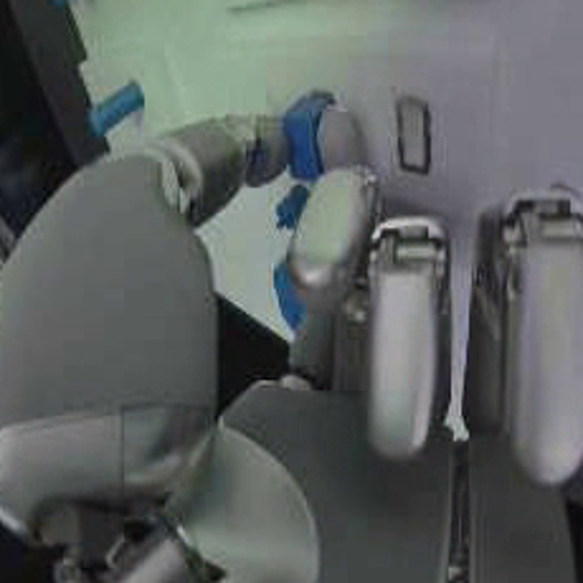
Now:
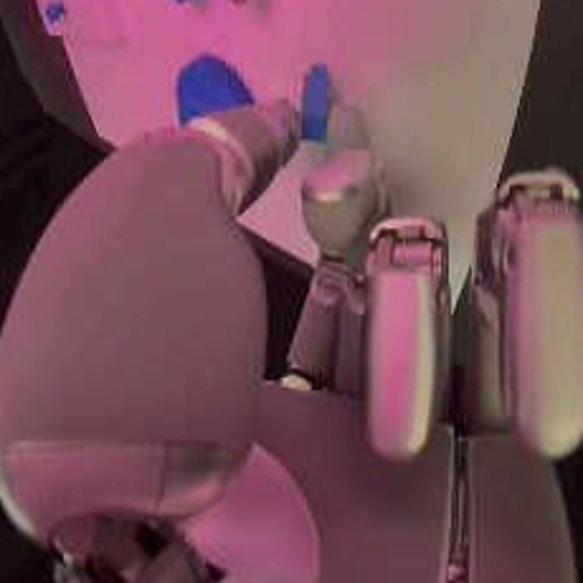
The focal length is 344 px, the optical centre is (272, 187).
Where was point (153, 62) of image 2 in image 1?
[245, 239]
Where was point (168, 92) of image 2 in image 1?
[260, 265]
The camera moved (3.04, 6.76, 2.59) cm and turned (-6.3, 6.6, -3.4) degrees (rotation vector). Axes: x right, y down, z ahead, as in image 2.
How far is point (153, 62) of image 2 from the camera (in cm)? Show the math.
Match in image 1: (245, 239)
Lens distortion: too large to triangulate
Depth: about 21.4 cm
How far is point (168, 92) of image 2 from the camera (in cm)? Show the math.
Match in image 1: (260, 265)
Lens distortion: too large to triangulate
Depth: about 22.0 cm
